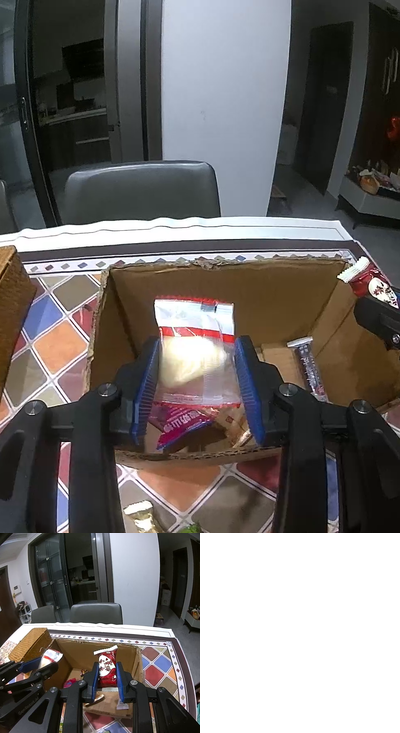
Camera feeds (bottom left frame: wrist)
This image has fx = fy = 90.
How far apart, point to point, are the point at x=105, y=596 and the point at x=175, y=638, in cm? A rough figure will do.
117 cm.
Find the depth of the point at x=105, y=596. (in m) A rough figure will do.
1.36 m.
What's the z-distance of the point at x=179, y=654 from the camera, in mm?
306 mm.
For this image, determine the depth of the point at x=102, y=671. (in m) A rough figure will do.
0.10 m.
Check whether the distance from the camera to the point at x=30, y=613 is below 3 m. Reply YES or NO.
YES.
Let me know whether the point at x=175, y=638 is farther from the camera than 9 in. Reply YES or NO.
YES.
